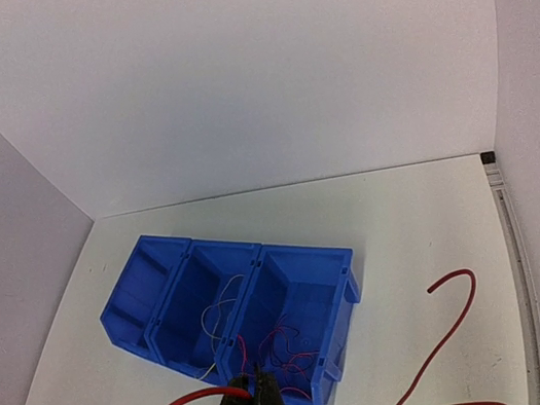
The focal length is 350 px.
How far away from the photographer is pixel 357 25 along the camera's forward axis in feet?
1.625

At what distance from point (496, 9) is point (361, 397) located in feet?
2.065

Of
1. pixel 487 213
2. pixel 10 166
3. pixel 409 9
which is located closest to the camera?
pixel 409 9

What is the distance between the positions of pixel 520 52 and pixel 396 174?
36.7 centimetres

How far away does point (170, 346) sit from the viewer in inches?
22.62

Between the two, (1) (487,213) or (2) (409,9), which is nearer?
(2) (409,9)

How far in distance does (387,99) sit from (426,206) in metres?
0.212

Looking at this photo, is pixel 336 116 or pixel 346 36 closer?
pixel 346 36

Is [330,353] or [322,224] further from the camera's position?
[322,224]

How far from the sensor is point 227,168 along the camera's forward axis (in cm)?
79.5

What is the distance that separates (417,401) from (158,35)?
71.7 centimetres

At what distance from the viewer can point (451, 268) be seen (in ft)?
1.757

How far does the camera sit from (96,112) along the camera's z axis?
703 mm

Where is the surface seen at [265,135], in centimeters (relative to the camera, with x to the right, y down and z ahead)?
(-0.8, -13.6, 70.6)

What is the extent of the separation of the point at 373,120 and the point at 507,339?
1.468 ft

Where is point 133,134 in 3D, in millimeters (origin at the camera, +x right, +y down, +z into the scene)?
(-306, -155, 745)

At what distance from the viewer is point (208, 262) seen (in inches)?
26.61

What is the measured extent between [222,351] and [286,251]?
0.605ft

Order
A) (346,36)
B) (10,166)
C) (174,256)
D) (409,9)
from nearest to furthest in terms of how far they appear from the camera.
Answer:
(409,9)
(346,36)
(174,256)
(10,166)

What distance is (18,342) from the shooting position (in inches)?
28.84

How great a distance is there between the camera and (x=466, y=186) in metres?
0.617

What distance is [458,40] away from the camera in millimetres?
477

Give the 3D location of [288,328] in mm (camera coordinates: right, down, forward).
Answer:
(33, 218, 587)
